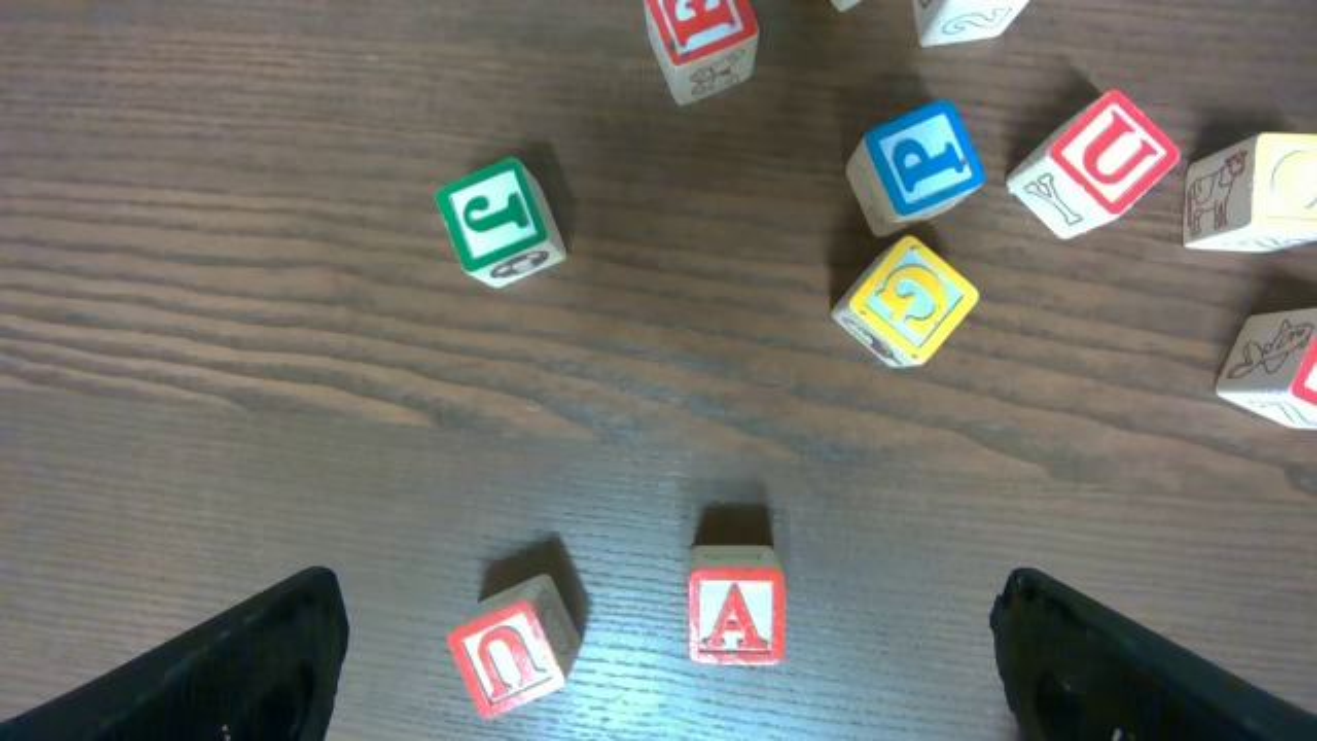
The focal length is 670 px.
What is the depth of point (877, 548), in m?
0.235
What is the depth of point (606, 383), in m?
0.242
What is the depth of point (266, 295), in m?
0.249
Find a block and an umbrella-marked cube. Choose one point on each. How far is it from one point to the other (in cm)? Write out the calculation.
Block: pixel (908, 301), depth ~ 20.7 cm
Umbrella-marked cube: pixel (1250, 186), depth ~ 20.4 cm
Gap across the image ~ 11.0 cm
Depth gap = 20.7 - 20.4 = 0.3 cm
Total distance = sqrt(gap across the image**2 + depth gap**2) = sqrt(11.0**2 + 0.3**2) = 11.0 cm
